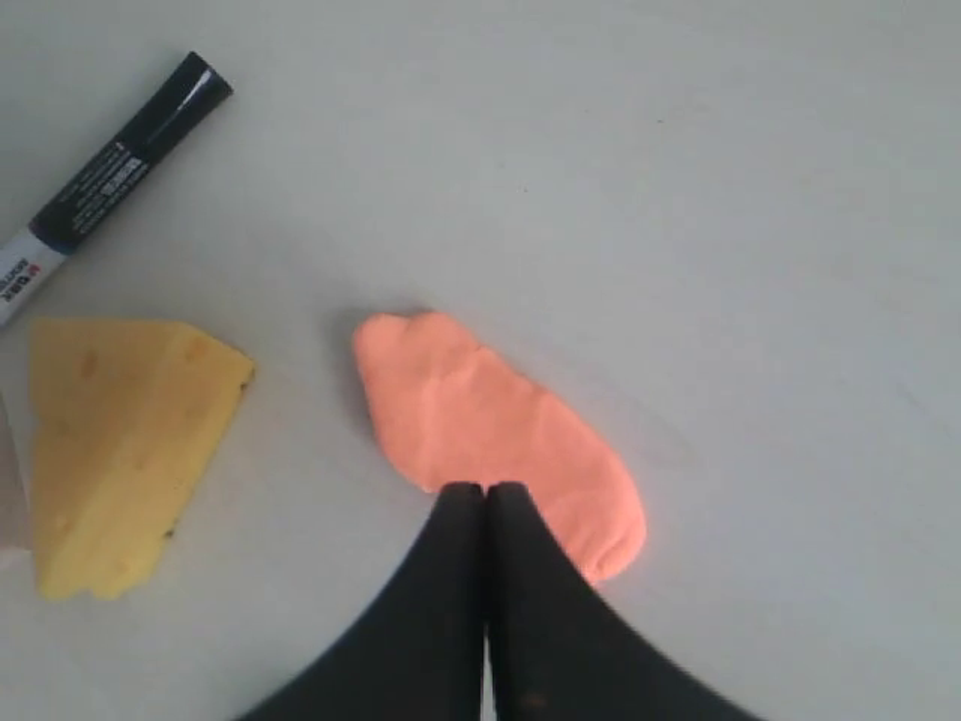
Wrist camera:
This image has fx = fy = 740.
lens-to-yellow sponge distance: 18 cm
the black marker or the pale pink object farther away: the black marker
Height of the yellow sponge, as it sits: 4 cm
